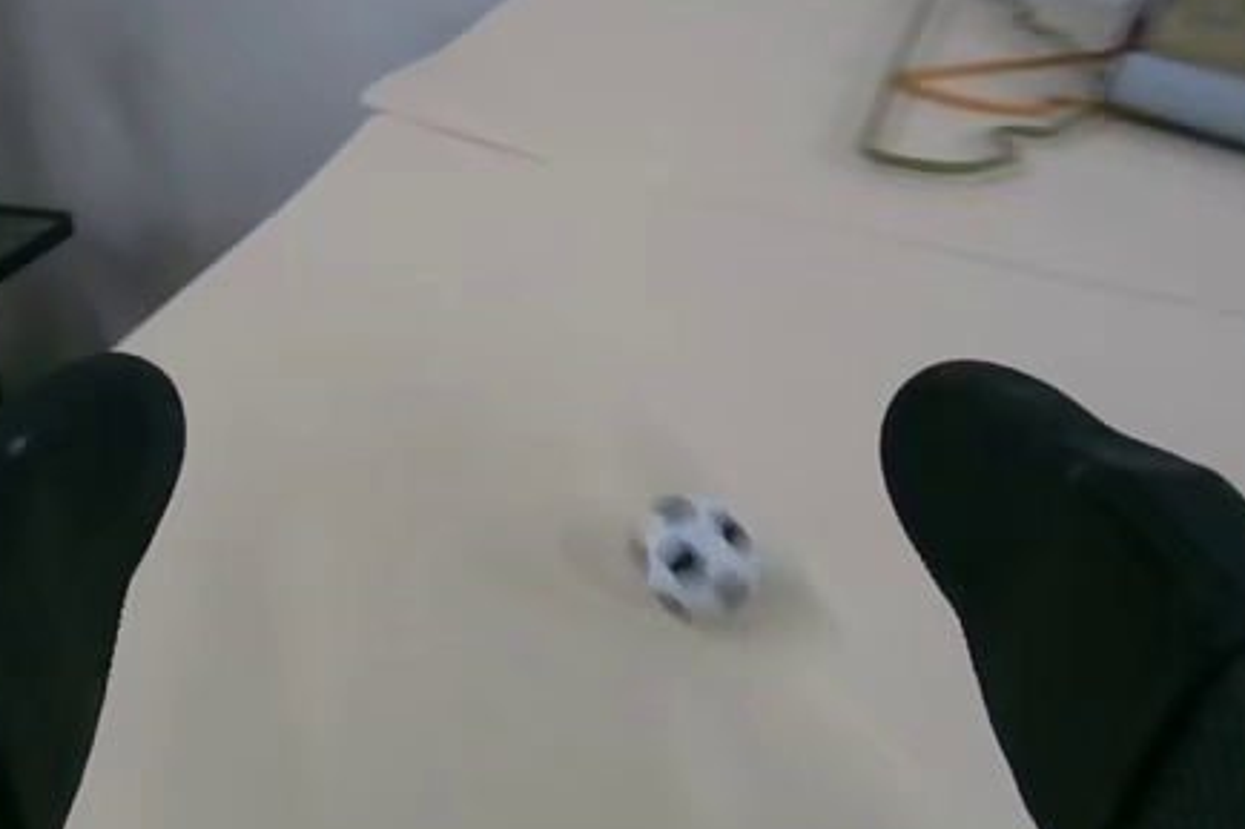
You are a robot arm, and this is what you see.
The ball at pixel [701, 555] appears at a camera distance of 22 centimetres.
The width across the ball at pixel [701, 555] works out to 2 centimetres.
